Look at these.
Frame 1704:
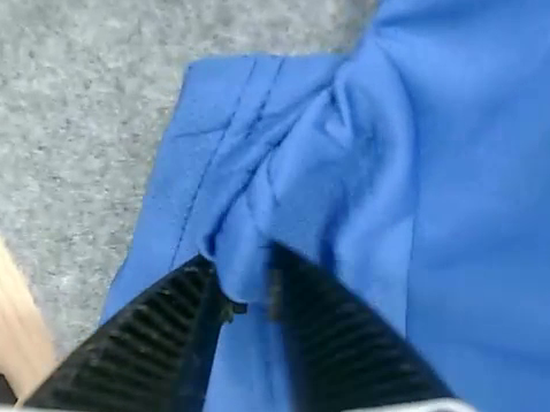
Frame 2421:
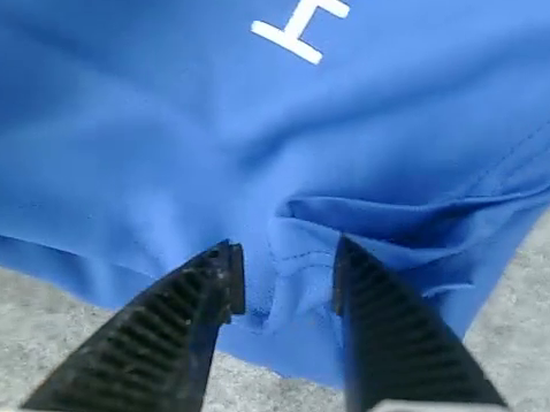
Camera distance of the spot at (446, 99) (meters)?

0.146 m.

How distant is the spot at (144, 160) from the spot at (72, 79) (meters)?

0.030 m.

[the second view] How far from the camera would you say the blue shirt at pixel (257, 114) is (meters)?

0.150 m.

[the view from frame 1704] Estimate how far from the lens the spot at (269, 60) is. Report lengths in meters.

0.110 m.

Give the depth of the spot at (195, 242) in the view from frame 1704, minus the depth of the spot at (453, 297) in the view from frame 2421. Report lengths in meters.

-0.027 m.

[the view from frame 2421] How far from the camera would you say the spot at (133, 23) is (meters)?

0.143 m.

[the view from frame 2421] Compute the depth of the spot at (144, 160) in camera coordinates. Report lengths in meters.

0.149 m.

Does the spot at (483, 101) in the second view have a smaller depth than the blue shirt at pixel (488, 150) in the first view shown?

No.

